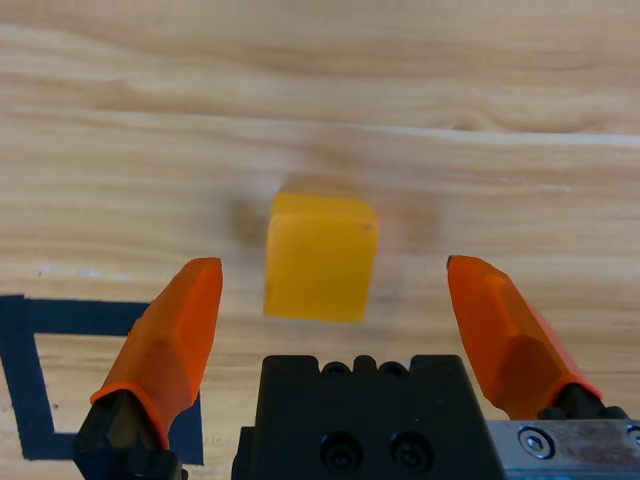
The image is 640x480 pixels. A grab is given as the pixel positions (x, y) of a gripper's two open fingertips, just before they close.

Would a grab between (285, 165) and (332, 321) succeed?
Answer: Yes

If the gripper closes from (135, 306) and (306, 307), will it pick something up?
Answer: No

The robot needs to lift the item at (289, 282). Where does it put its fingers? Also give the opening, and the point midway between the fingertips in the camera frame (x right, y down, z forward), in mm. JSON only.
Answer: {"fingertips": [[247, 239], [388, 253]], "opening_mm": 61, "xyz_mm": [0, -1, 169]}

